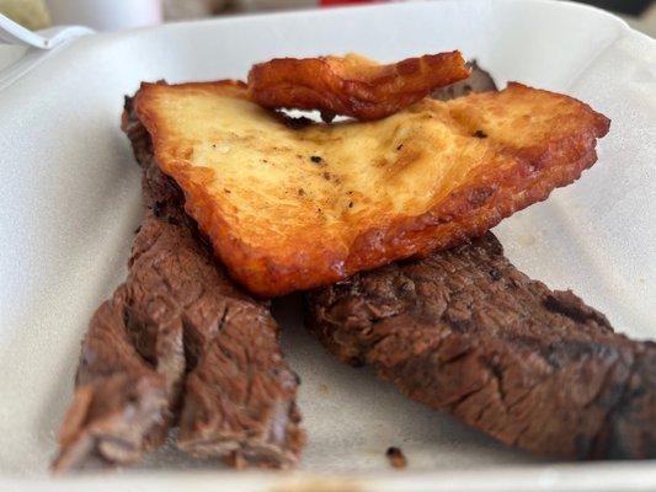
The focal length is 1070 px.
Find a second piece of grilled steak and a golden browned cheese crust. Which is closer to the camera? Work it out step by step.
Second piece of grilled steak: at (179, 354), depth ≈ 21.9 cm
Golden browned cheese crust: at (358, 174), depth ≈ 26.0 cm
Compare the depths: 21.9 < 26.0
Closer to the camera: second piece of grilled steak
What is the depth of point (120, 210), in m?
0.305
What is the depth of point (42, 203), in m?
0.287
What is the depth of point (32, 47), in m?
0.334
